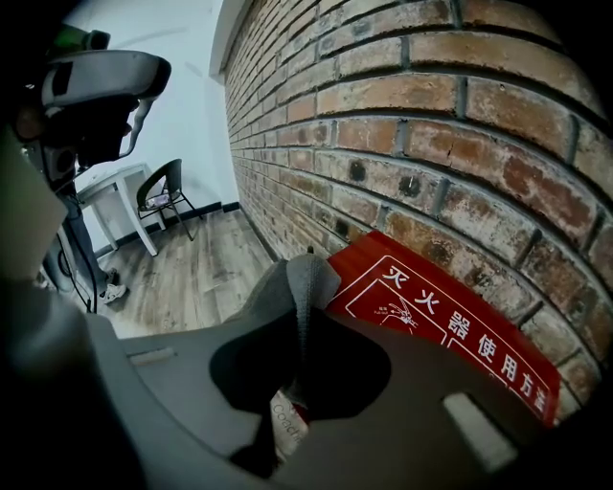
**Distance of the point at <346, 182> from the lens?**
241 mm

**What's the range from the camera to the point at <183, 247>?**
1004 mm

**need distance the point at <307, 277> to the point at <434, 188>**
172 mm

